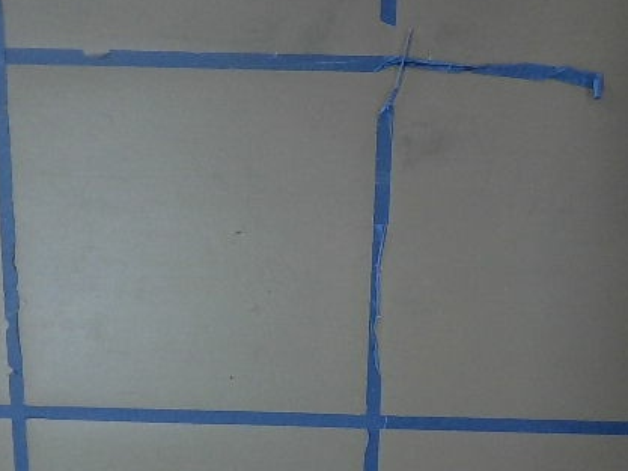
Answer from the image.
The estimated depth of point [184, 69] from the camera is 45 centimeters.
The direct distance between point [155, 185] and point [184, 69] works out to 8 centimeters.
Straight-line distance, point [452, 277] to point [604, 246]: 10 centimeters.
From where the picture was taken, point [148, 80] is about 45 centimeters away.
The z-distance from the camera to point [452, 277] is 46 centimeters.
